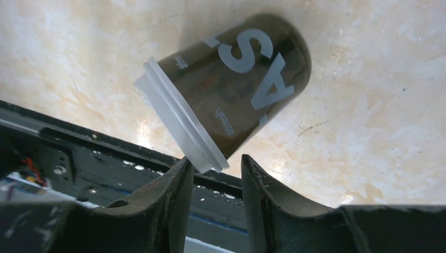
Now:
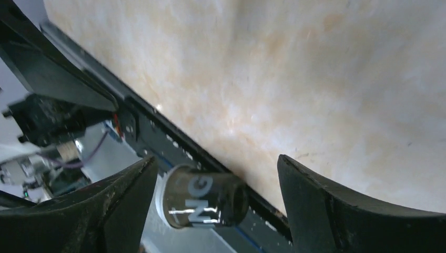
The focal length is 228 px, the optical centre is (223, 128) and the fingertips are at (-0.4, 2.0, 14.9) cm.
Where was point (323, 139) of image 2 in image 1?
[326, 108]
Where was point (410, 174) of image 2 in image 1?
[405, 115]
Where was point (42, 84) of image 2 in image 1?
out of view
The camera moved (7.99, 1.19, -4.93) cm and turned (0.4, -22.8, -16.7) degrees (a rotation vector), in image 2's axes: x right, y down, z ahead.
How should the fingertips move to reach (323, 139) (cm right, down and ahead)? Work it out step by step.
In image 1: (326, 108)
Lens distortion: small
Without the rotation = (326, 108) rotated by (-0.4, 22.8, 16.7) degrees = (469, 160)
Disparity in x = 469 − 323 = 146 px
Pixels from centre = 469 − 223 = 246 px
Depth = (focal length × move right − pixels from centre × move ahead) / disparity = (228 × 7.99 − 246 × (-4.93)) / 146 = (1821.72 − (-1212.78)) / 146 = 3034.5 / 146 = 20.8 cm
Right of the camera = (x − centre x) × depth / focal length = (323 − 223) × 20.8 / 228 = 9.1 cm
Down from the camera = (y − centre y) × depth / focal length = (139 − 128) × 20.8 / 228 = 1.0 cm
Offset = (right, down, depth) − fingertips = (9.1, 1.0, 20.8) − (-0.4, 2.0, 14.9) = (9.5, -1.0, 5.9) cm
Would closing now pinch that exact spot? no
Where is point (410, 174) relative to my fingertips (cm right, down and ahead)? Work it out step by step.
In image 1: (405, 115)
Lens distortion: small
Without the rotation = (405, 115) rotated by (-0.4, 22.8, 16.7) degrees = (632, 214)
Disparity in x = 632 − 410 = 222 px
Pixels from centre = 632 − 223 = 409 px
Depth = (focal length × move right − pixels from centre × move ahead) / disparity = (228 × 7.99 − 409 × (-4.93)) / 222 = (1821.72 − (-2016.37)) / 222 = 3838.09 / 222 = 17.3 cm
Right of the camera ≈ 14.4 cm
Down from the camera ≈ 3.6 cm
Offset = (right, down, depth) − fingertips = (14.4, 3.6, 17.3) − (-0.4, 2.0, 14.9) = (14.8, 1.6, 2.4) cm
Would closing now pinch that exact spot? no
